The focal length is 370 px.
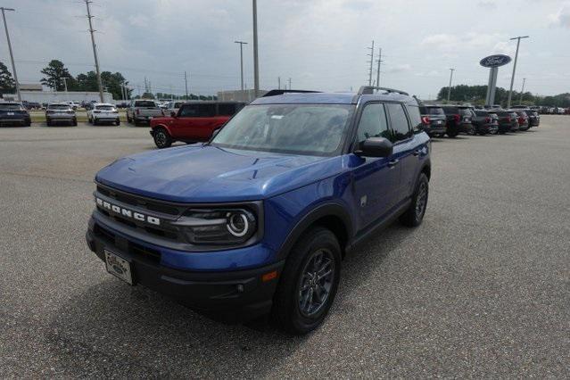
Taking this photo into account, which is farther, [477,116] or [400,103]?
[477,116]

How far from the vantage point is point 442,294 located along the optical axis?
3.49 metres

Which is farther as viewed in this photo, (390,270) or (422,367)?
(390,270)

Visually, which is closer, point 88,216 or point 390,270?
point 390,270

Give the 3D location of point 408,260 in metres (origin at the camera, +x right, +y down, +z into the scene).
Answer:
(1.41, 0.80, 4.26)

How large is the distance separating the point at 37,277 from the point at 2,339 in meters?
1.01

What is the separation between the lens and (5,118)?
22.9m

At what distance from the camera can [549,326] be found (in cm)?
299

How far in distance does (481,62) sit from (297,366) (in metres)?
61.2

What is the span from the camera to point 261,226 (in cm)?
230

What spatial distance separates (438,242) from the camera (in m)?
4.83

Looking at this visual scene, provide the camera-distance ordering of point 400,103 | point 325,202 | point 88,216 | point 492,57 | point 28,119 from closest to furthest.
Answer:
1. point 325,202
2. point 400,103
3. point 88,216
4. point 28,119
5. point 492,57

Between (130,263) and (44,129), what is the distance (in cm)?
2412

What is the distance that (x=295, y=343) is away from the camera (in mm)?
2771

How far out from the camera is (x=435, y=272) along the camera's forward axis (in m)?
3.96

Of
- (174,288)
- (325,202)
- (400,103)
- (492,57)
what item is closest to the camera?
(174,288)

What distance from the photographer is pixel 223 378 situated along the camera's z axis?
2418mm

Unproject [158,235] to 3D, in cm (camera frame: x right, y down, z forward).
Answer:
(-83, 29, 245)

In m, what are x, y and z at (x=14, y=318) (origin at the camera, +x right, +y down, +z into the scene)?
(-2.19, 1.04, 3.03)

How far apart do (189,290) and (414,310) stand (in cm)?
200

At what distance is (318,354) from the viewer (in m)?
2.67

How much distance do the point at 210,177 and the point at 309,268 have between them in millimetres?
1016

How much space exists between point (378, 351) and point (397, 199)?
2041 millimetres
